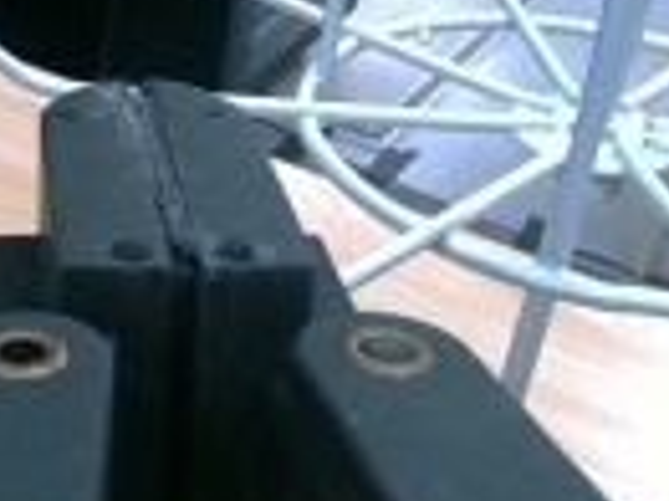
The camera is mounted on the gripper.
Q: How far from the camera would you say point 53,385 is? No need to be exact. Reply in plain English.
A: The range from the camera to point 53,385 is 3 inches.
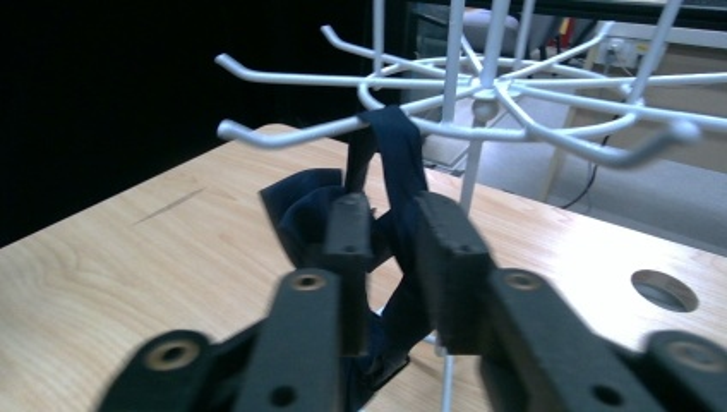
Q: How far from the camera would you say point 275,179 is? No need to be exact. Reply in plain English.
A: The range from the camera to point 275,179 is 19 inches.
